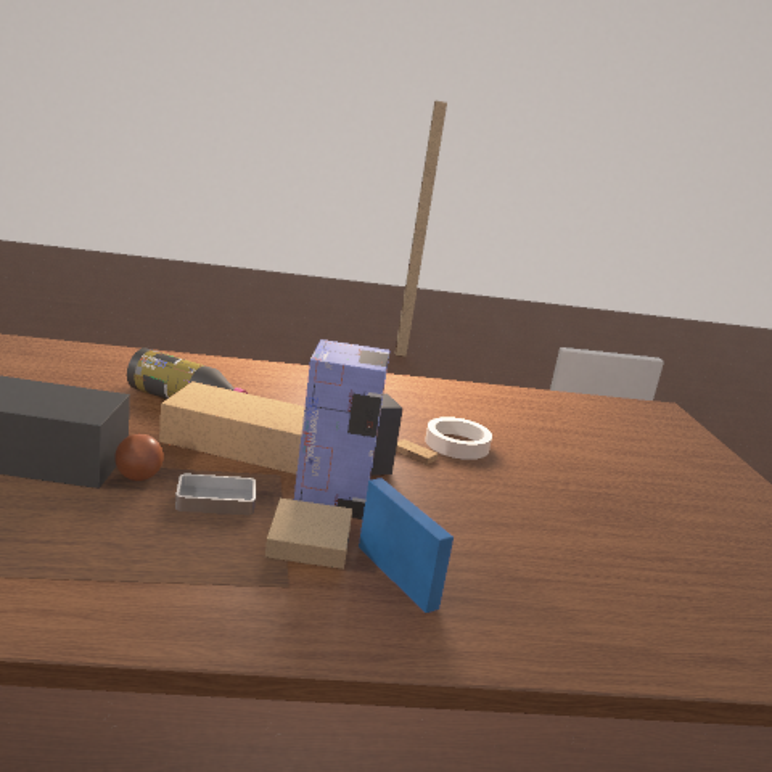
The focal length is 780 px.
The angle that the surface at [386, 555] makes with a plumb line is 0°.
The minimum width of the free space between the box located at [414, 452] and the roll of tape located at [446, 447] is 2 centimetres.
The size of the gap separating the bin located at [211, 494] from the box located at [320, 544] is 3 centimetres.
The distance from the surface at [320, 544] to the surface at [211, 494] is 18 centimetres.
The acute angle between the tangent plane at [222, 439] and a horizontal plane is 90°.
